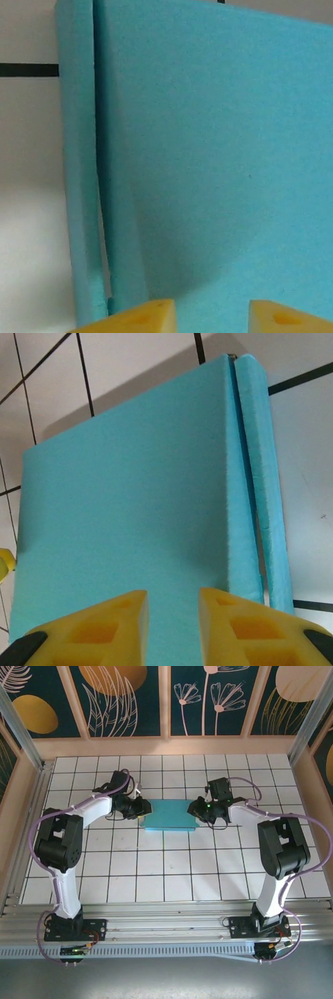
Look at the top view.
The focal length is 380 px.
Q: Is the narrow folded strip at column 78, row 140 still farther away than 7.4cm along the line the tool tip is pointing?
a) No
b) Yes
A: a
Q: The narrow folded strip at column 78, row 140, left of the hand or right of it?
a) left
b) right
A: a
